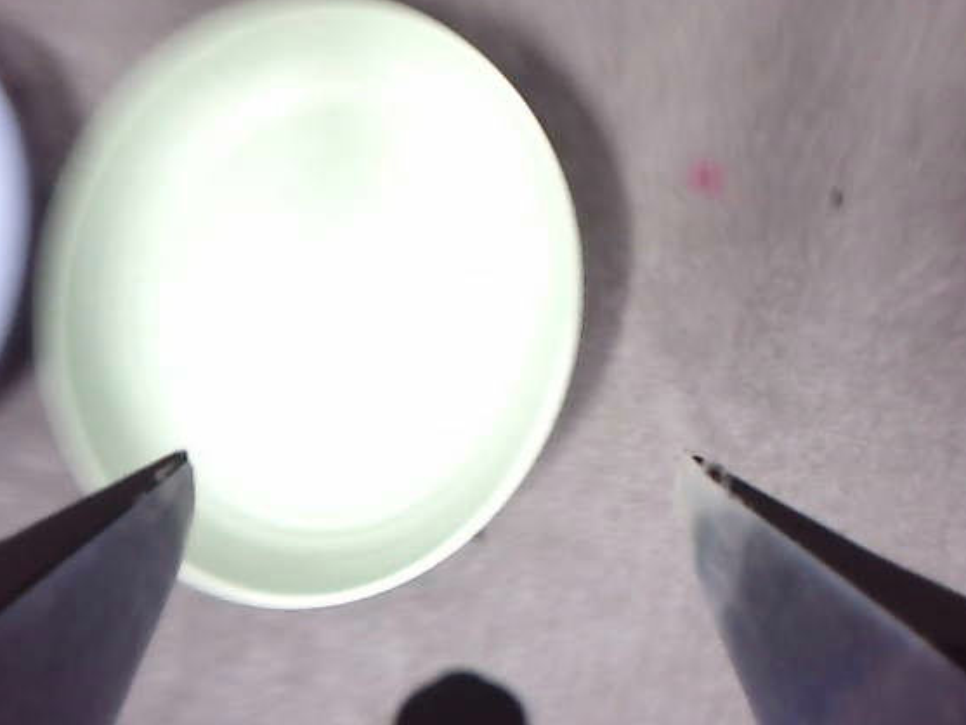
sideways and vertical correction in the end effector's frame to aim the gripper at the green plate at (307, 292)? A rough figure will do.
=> The in-plane displacement from the gripper axis to the green plate at (307, 292) amounts to 5 cm to the left and 2 cm down.
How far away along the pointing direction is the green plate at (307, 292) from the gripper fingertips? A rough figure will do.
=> The green plate at (307, 292) lies ahead of the gripper tips, along the gripper axis, by 15 cm.
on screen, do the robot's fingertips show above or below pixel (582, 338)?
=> The robot's fingertips appear below pixel (582, 338) in the photo.
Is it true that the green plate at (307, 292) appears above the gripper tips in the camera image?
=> Yes.
